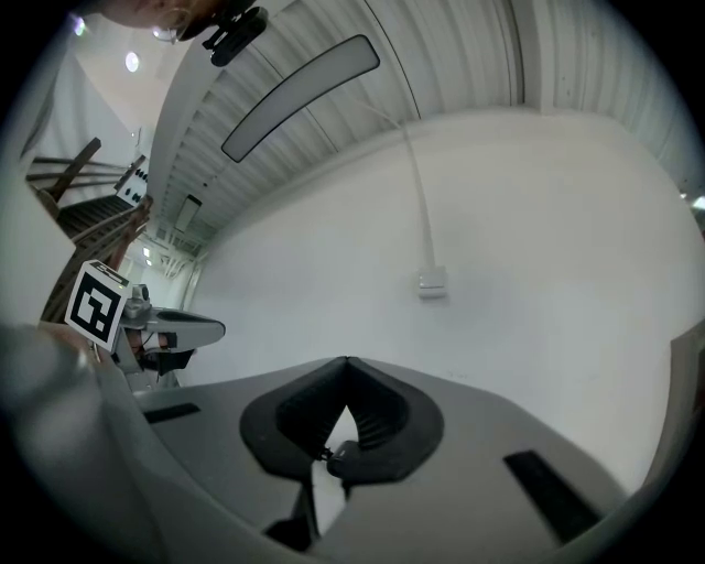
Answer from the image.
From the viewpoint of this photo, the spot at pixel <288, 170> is 147.8 centimetres away.
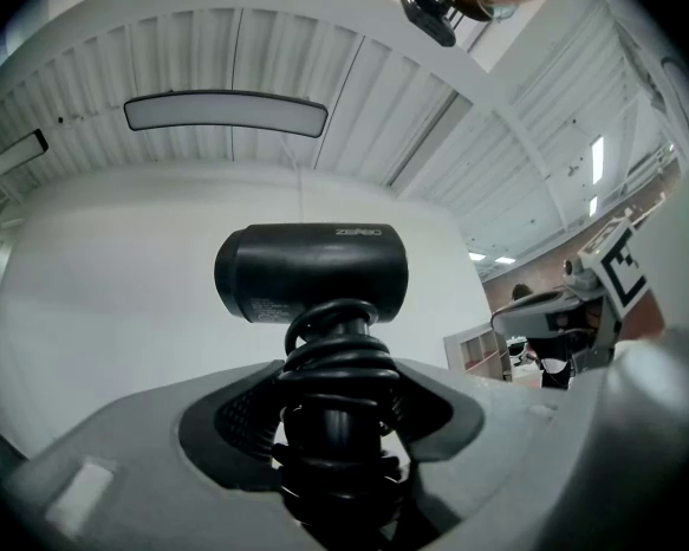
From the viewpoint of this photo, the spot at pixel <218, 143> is 104.4 centimetres away.
